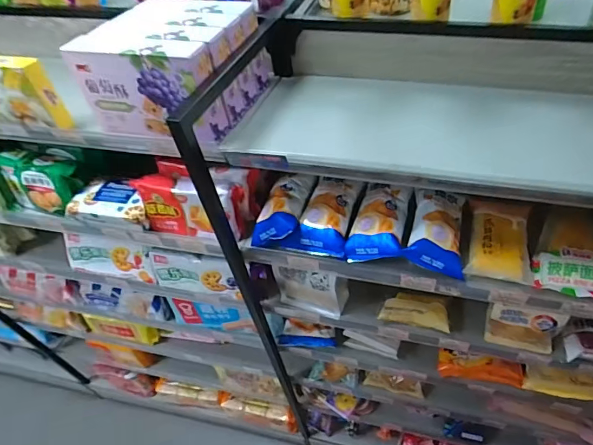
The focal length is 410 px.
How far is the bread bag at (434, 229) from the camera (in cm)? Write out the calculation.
Endpoints: (434, 190), (434, 272)
Physical span ~ 13.7 cm
Apparent span = 272 - 190 = 82 px
Depth = focal length * physical span / apparent span = 410 * 13.7 / 82 = 68.5 cm
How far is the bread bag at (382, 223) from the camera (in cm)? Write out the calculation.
Endpoints: (384, 183), (370, 261)
Physical span ~ 13.5 cm
Apparent span = sqrt((384 - 370)**2 + (261 - 183)**2) = 79 px
Depth = focal length * physical span / apparent span = 410 * 13.5 / 79 = 70.1 cm
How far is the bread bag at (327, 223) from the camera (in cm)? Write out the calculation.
Endpoints: (340, 179), (318, 255)
Physical span ~ 13.9 cm
Apparent span = sqrt((340 - 318)**2 + (255 - 179)**2) = 79 px
Depth = focal length * physical span / apparent span = 410 * 13.9 / 79 = 72.1 cm
